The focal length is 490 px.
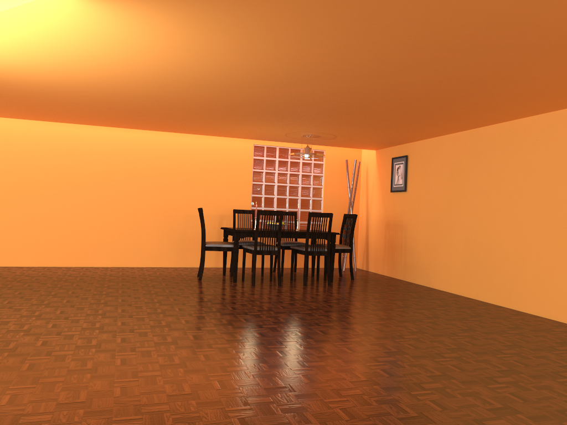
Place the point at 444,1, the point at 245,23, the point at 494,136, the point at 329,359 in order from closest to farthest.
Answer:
the point at 444,1
the point at 245,23
the point at 329,359
the point at 494,136

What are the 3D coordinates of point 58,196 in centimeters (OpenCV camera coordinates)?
(-277, -20, 605)

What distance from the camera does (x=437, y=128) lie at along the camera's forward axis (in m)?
5.06

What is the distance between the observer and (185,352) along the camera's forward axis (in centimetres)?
267

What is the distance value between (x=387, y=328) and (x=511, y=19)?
209 cm

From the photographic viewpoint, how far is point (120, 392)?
207 centimetres

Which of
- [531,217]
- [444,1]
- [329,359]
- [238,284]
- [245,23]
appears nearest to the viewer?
[444,1]

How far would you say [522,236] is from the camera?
14.2ft

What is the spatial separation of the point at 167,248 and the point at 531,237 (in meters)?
4.30

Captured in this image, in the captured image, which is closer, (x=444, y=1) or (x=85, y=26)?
(x=444, y=1)

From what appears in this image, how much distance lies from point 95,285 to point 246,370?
2855 millimetres

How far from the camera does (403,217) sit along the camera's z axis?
6172mm

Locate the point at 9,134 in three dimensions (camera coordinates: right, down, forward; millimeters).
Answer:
(-3282, -937, 5873)

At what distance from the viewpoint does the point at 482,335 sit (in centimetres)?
337

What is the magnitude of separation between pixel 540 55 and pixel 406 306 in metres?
2.35

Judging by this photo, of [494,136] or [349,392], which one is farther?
[494,136]

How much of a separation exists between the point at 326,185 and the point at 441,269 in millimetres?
2303

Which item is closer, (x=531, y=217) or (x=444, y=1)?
(x=444, y=1)

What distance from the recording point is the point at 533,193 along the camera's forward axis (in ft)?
13.9

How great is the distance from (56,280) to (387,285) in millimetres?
3552

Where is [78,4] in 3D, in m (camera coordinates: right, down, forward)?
(-0.95, -0.97, 2.28)

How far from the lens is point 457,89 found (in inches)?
139

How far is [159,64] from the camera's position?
319 centimetres
